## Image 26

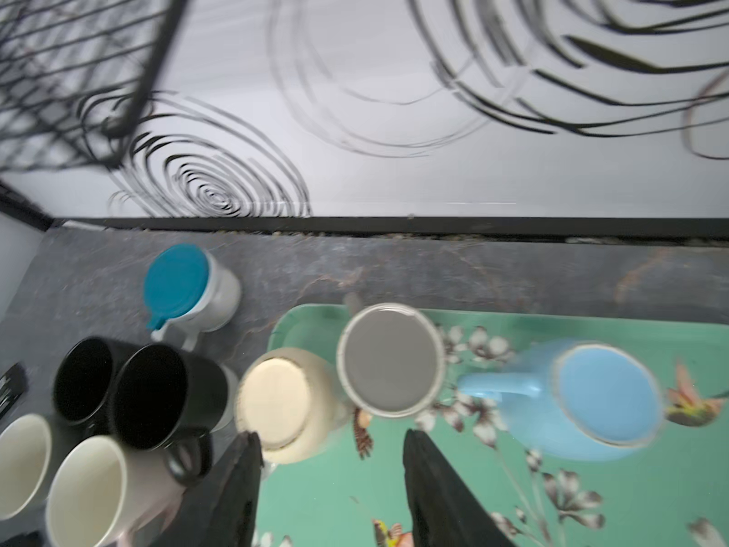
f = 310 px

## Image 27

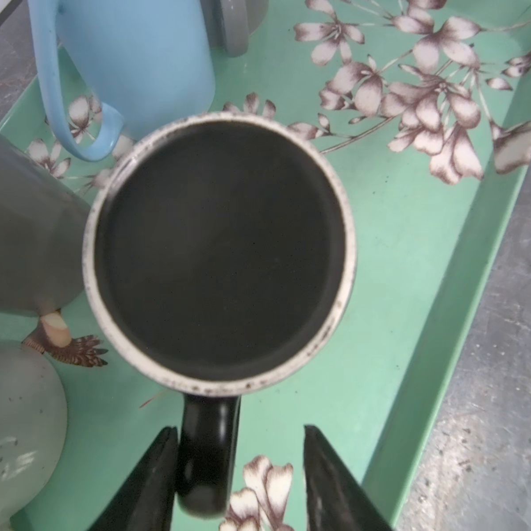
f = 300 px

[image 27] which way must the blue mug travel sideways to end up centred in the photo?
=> right
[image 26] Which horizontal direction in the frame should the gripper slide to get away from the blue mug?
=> left
